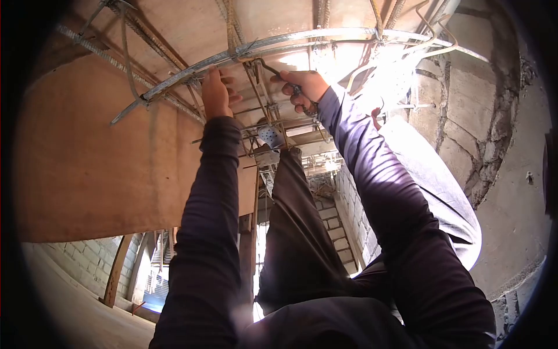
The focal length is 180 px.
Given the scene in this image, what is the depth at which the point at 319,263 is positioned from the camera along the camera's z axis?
41.8cm

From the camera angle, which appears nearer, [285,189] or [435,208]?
[435,208]

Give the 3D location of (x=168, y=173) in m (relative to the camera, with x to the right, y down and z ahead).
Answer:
(-0.315, -0.003, 0.409)

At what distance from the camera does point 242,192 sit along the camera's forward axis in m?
1.175

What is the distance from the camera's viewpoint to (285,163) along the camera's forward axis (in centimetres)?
82.4

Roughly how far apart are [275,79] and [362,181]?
26.4 centimetres

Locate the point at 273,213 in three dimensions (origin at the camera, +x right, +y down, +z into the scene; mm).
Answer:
(-40, 131, 599)

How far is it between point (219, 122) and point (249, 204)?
873 mm

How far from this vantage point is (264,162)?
1.055 m

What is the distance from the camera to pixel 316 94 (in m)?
0.282

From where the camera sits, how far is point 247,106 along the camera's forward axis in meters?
0.685

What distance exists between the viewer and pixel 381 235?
24.4 centimetres

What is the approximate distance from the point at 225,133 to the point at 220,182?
92mm

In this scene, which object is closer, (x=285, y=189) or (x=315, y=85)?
(x=315, y=85)

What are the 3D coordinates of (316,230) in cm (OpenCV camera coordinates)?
(9.5, 16.5, 51.3)

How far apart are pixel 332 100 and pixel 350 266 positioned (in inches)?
90.37

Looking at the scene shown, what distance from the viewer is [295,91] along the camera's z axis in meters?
0.318

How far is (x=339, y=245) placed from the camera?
2.422 meters

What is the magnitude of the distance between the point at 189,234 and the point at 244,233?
789mm

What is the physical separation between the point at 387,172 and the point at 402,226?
3.37 inches

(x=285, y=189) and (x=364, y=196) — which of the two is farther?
(x=285, y=189)
